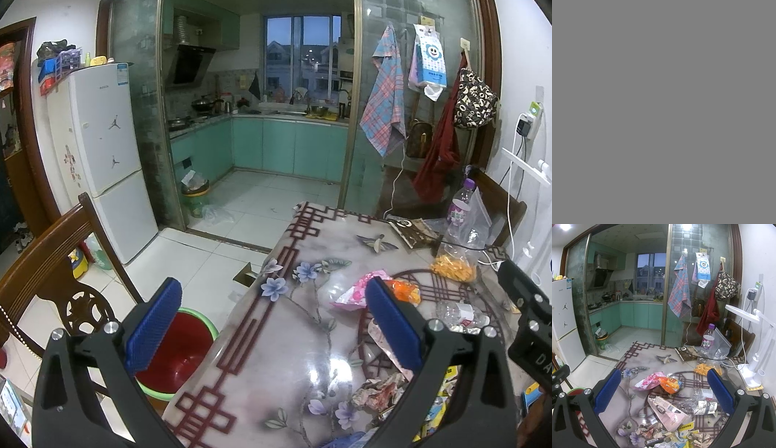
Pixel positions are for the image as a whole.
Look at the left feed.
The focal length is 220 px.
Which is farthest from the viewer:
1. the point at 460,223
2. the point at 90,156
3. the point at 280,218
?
the point at 280,218

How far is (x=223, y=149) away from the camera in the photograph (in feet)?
8.637

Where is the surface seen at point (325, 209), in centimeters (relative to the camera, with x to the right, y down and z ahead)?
(16.7, -4.9, 75.3)

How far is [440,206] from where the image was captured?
1.031 meters

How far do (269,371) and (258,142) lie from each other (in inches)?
105.94

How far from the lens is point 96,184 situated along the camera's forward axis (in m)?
1.089

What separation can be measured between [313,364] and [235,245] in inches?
57.01

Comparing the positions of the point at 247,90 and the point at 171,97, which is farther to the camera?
the point at 247,90

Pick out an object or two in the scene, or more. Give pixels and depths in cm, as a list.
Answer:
- table (275, 369): 33.0 cm

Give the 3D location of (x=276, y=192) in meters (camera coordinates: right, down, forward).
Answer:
(0.002, -0.349, 2.439)

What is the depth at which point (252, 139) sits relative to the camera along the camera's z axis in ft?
8.805

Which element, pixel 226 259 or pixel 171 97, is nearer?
pixel 226 259

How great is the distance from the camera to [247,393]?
11.38 inches

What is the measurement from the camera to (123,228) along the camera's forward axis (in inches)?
55.41

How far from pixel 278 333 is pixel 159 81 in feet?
5.305

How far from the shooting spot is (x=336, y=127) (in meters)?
2.277

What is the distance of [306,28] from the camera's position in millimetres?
2167

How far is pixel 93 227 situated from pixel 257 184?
7.262 ft
